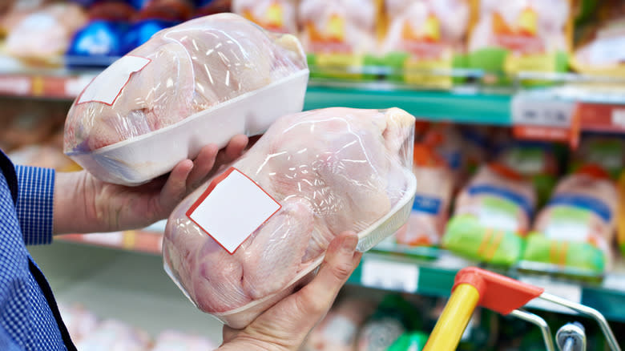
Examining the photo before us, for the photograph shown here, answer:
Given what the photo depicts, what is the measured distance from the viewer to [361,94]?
126cm

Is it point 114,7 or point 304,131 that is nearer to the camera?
point 304,131

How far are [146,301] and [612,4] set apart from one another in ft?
5.47

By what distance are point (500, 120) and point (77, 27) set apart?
1.37 metres

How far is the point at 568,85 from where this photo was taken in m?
1.24

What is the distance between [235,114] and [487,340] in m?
1.02

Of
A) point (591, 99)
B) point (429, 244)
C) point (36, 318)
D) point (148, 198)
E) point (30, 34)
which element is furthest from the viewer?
point (30, 34)

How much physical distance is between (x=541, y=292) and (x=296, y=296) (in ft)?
0.94

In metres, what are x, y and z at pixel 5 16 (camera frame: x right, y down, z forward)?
(-1.07, -0.55, 1.84)

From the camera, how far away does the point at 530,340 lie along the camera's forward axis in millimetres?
1330

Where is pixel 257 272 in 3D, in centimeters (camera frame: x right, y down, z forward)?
(-6, 10, 56)

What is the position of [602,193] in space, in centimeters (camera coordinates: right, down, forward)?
(69, 4, 126)

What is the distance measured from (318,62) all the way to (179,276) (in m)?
0.89

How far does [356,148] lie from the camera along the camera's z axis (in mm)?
623

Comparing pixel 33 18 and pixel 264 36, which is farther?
pixel 33 18

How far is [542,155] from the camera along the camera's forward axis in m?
1.41

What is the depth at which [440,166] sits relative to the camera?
56.0 inches

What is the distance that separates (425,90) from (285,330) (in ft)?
2.76

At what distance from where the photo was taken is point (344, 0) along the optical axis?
54.8 inches

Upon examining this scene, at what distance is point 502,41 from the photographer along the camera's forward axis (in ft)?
4.01

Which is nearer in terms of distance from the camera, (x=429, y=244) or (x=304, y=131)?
(x=304, y=131)

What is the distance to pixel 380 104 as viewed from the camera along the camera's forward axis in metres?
1.24

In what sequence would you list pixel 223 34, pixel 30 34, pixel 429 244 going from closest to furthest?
pixel 223 34 → pixel 429 244 → pixel 30 34
